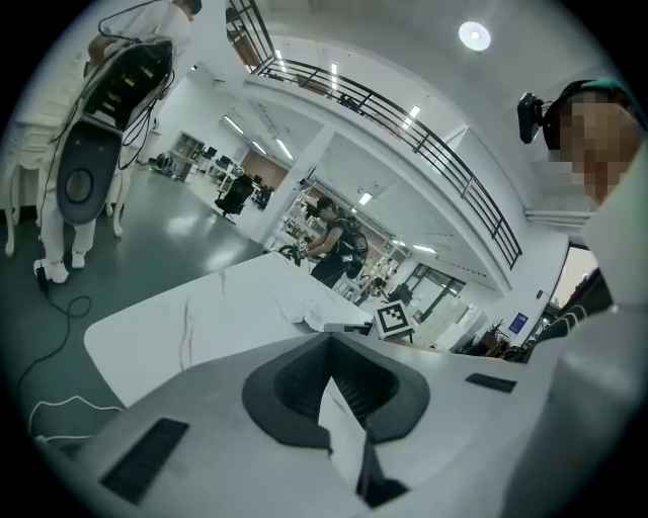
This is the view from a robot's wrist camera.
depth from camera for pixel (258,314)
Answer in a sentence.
The depth is 0.31 metres.
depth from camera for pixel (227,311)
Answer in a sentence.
The depth is 0.26 metres.
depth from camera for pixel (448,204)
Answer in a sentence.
The depth is 2.20 metres.
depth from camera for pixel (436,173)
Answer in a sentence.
The depth is 2.04 metres.
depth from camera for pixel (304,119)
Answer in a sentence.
The depth is 2.31 metres.
